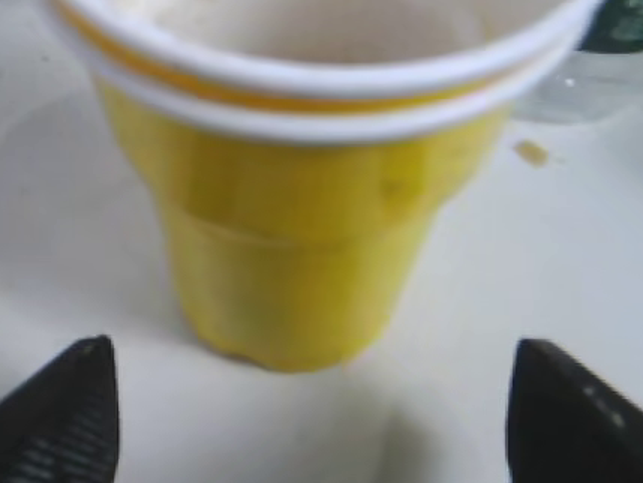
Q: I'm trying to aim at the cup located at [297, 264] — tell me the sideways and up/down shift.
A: 0.1 in to the left, 1.1 in up
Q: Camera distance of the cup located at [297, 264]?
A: Around 4.1 in
